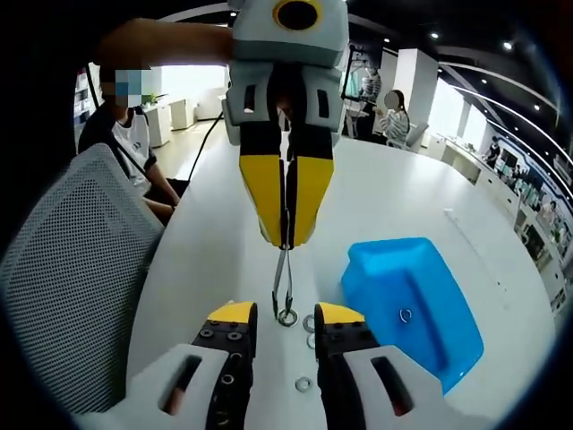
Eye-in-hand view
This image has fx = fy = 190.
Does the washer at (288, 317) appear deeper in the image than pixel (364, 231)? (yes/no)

No.

